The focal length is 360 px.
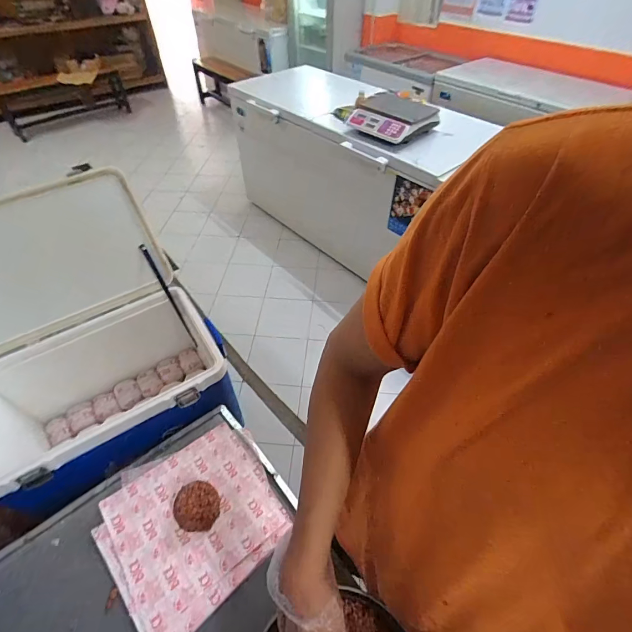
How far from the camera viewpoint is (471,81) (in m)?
2.23

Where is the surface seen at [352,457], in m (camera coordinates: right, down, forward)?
(0.045, 0.174, 0.441)

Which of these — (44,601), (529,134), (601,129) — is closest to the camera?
(601,129)

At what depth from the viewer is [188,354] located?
105.4 centimetres

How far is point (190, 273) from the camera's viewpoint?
2.25 meters

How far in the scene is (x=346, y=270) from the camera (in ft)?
7.61

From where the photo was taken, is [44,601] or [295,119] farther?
[295,119]

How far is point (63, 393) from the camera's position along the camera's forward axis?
1.05 meters

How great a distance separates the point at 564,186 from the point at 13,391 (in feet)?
4.18

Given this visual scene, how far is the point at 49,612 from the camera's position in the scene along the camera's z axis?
0.58m

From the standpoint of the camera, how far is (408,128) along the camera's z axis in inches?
61.99

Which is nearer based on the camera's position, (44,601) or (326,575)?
(326,575)

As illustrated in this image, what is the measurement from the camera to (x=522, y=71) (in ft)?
7.34

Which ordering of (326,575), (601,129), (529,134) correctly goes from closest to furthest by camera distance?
1. (601,129)
2. (529,134)
3. (326,575)

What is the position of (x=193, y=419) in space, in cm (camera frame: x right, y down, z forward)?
(-27.9, 23.6, 82.1)

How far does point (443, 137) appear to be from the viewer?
164.7cm

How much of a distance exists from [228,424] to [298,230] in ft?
6.18

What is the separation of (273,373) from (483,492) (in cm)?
154.1

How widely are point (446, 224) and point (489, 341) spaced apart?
8.1 cm

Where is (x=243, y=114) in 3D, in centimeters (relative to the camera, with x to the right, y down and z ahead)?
(-46.6, -129.9, 232.2)

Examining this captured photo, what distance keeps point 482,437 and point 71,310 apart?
1204 mm

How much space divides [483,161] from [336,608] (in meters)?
0.45

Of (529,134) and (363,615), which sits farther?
(363,615)
